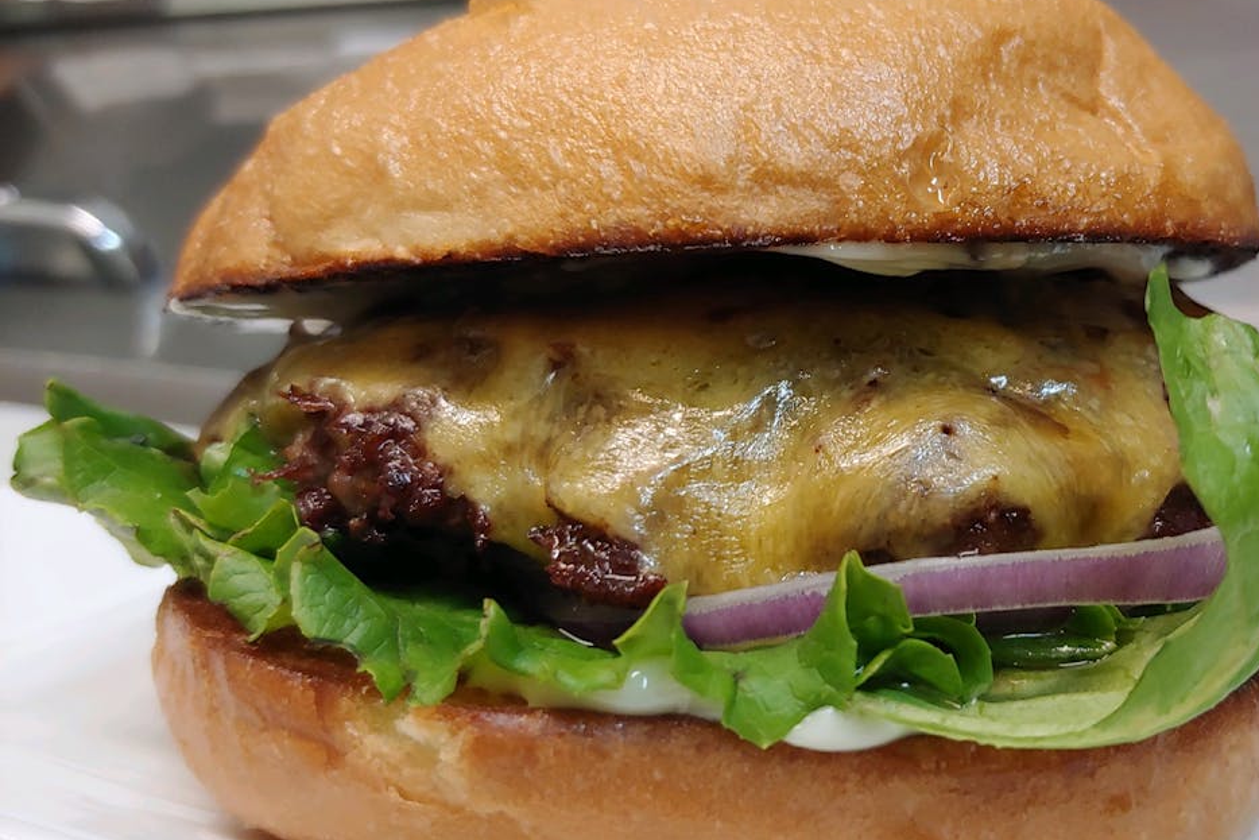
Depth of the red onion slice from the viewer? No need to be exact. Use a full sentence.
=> From where the picture was taken, the red onion slice is about 0.19 m away.
